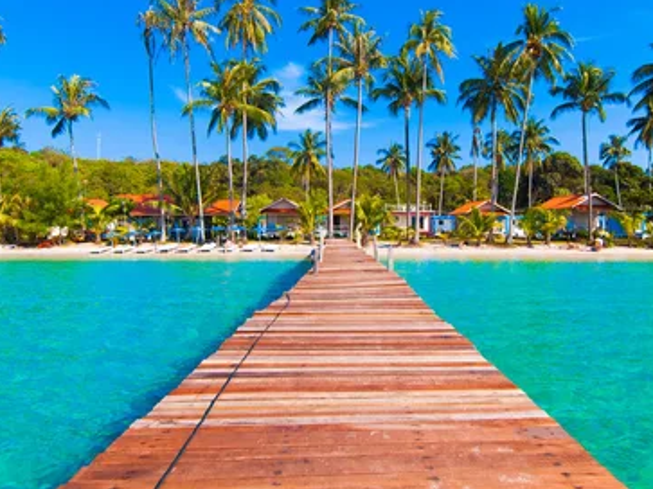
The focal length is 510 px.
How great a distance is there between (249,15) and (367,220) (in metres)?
14.9

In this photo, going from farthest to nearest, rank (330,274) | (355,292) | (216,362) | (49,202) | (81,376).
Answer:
(49,202) > (330,274) > (355,292) > (81,376) > (216,362)

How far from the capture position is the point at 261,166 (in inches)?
2513

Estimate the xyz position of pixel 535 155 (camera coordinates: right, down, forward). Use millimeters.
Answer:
(21577, -9218, 51115)

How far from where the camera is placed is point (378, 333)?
6.97 m

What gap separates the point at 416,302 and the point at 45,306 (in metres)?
11.2

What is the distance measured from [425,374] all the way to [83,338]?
874 centimetres

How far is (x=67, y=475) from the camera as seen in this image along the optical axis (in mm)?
5772

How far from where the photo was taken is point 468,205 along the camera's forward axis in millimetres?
46916

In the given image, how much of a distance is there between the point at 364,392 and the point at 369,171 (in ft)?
232

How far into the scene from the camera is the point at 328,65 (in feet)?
105

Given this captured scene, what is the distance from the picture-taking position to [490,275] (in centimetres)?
2060

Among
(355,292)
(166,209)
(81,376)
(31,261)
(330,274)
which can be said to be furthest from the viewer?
(166,209)

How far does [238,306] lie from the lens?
14.8m

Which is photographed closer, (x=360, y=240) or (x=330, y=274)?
(x=330, y=274)

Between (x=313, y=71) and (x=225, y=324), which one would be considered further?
(x=313, y=71)

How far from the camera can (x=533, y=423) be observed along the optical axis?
385 centimetres

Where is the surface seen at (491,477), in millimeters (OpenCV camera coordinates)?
(968, 1344, 3024)

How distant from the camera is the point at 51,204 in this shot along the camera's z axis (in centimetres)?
3233

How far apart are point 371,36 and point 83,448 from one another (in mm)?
30818

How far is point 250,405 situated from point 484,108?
34.1 metres

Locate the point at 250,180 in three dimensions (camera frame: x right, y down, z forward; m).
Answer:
(-8.89, -7.76, 61.79)

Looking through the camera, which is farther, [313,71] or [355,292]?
[313,71]
